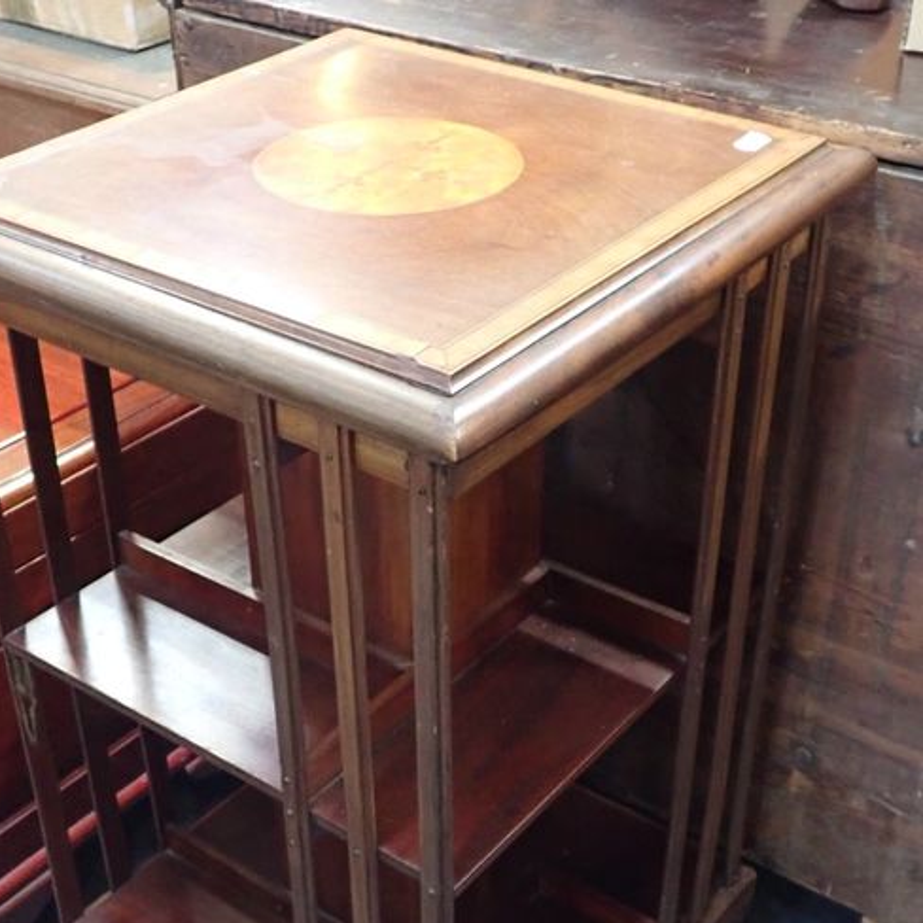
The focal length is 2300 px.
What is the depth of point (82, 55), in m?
2.315
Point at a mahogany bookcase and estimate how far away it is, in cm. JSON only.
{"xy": [400, 581], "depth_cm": 169.8}
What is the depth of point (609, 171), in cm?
155.7
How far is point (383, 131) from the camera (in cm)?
164.4
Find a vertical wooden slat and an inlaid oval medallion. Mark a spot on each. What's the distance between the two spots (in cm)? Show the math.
Vertical wooden slat: pixel (432, 799), depth ≈ 150.5 cm
Inlaid oval medallion: pixel (388, 165), depth ≈ 159.0 cm
Offset in the image plane ≈ 43.4 cm
Depth offset = 159.0 - 150.5 = 8.5 cm
Total distance = √(offset in the image plane² + depth offset²) = √(43.4² + 8.5²) = 44.2 cm
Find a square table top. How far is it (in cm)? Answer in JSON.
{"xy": [383, 197], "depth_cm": 154.3}
